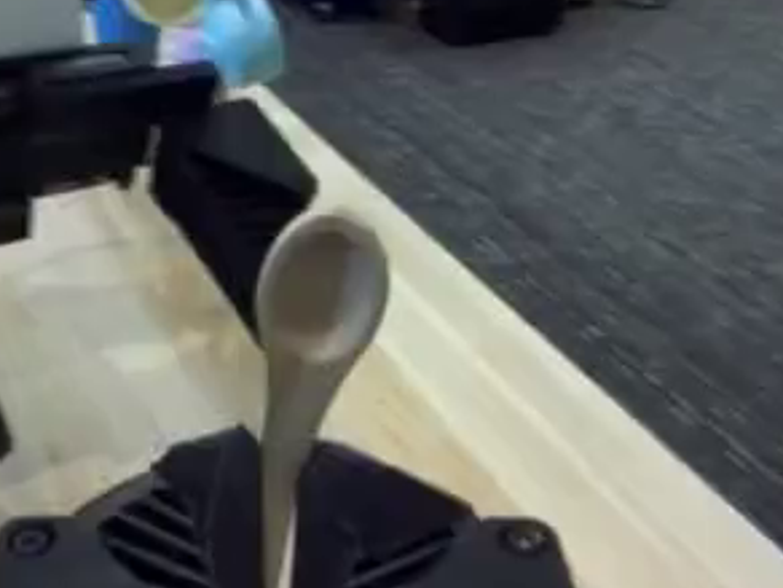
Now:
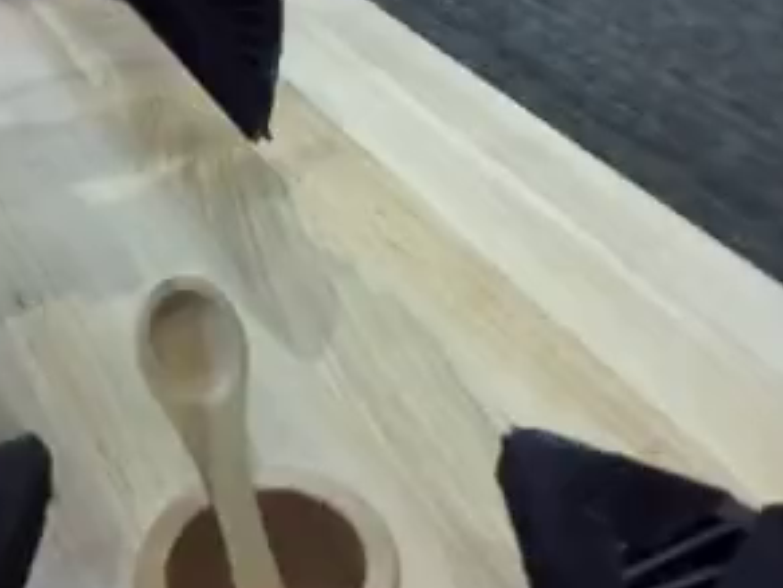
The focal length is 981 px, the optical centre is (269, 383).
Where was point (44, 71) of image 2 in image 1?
[93, 238]
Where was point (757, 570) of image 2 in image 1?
on the gripper
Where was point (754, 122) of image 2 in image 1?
[740, 299]
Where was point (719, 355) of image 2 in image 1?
[670, 566]
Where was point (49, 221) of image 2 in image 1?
[85, 382]
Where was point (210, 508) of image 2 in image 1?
out of view
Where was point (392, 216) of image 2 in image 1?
[391, 406]
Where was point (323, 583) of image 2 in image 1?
out of view
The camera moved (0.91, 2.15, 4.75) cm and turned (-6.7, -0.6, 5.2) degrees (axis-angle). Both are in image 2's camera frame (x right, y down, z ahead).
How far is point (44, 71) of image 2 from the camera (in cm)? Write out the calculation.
In image 1: (93, 238)
Lens distortion: small
With the camera's turn undone = (93, 238) rotated by (6.7, 0.6, -5.2) degrees = (82, 135)
Parallax in y = 135 − 71 = 64 px
Pixels from centre = 135 − 383 = -248 px
Depth = (focal length × move down − pixels from centre × move ahead) / parallax = (981 × 2.15 − (-248) × 4.75) / 64 = (2109.15 − (-1178)) / 64 = 3287.15 / 64 = 51.4 cm
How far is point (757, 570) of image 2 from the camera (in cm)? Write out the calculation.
In image 1: it moves with the camera, so can't triangulate
Depth ≈ 13.2 cm
